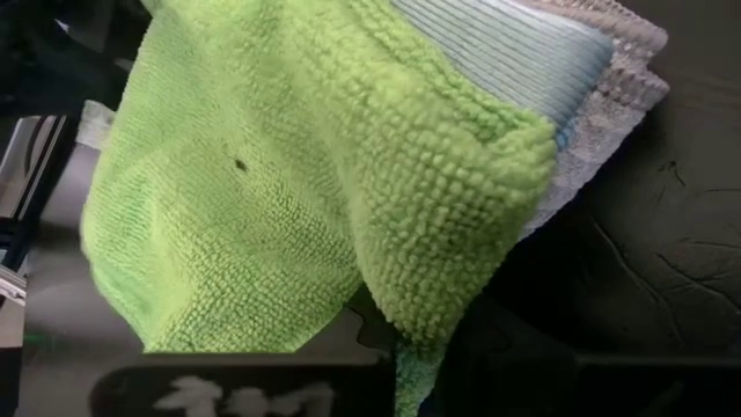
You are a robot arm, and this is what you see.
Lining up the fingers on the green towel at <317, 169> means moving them 3 cm left and 3 cm up.
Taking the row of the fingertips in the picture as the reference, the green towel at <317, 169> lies above it.
